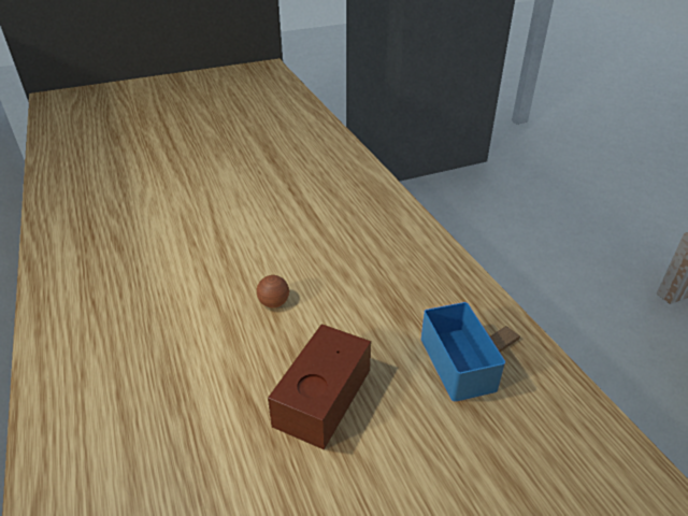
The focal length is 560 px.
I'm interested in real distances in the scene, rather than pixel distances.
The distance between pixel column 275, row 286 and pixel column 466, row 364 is 13 inches.
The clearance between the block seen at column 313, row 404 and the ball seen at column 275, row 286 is 5 inches.
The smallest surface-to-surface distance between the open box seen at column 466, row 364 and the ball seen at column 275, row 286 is 9 inches.
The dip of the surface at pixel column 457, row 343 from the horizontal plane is 0 degrees.
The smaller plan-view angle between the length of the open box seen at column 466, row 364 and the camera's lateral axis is 75 degrees.
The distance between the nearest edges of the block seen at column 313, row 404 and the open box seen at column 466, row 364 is 4 inches.
